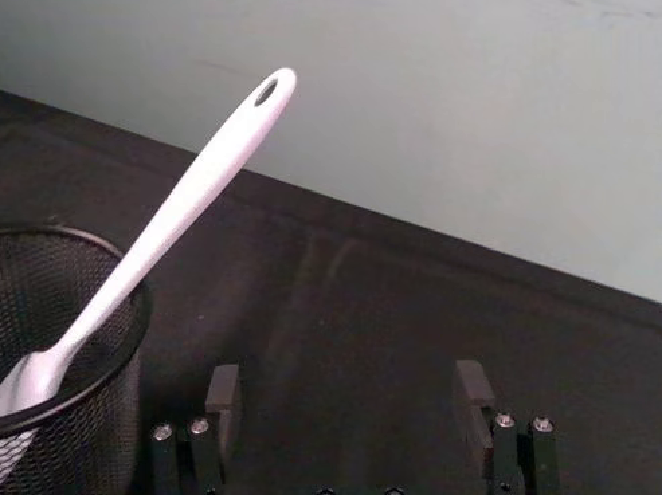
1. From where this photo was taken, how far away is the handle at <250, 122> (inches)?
6.8 in
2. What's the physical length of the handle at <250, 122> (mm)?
132 mm
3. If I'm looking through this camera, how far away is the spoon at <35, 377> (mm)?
193 mm
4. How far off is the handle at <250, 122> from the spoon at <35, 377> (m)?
0.124 m
